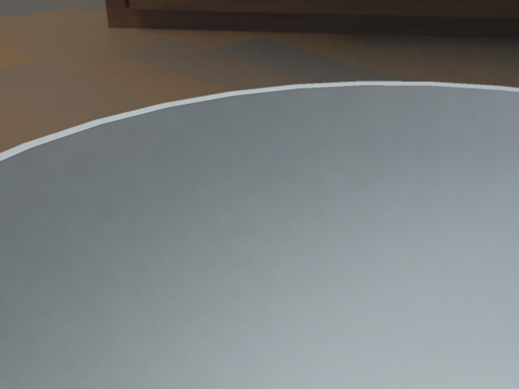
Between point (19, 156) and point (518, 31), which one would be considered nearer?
point (19, 156)

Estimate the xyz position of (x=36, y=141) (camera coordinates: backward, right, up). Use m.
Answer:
(-0.132, -0.046, 0.011)

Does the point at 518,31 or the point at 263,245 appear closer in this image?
the point at 263,245

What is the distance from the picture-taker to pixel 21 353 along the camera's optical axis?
0.128 metres

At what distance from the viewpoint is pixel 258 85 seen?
0.403 metres

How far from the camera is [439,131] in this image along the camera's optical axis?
6.47 inches

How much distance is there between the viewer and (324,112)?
0.163 m

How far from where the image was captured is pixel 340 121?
16.4cm

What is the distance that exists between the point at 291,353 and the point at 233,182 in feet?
0.148

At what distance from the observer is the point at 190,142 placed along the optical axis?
0.507ft

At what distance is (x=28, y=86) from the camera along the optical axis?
40.5 centimetres

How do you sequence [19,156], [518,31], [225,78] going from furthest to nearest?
[518,31], [225,78], [19,156]

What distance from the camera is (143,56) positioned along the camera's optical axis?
46.2 cm

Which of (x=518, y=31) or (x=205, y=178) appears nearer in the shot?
(x=205, y=178)

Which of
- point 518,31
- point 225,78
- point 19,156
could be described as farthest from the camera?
point 518,31

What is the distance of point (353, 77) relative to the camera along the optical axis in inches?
16.35

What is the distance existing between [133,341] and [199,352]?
17 mm

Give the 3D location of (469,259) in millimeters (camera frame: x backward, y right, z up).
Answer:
(-166, 54, -17)

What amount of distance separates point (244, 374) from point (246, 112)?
64 mm

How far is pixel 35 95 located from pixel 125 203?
271mm

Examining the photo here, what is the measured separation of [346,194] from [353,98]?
0.025m

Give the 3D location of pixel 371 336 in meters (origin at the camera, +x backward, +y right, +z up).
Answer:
(-0.166, 0.029, -0.036)

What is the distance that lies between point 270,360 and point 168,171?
0.174 ft
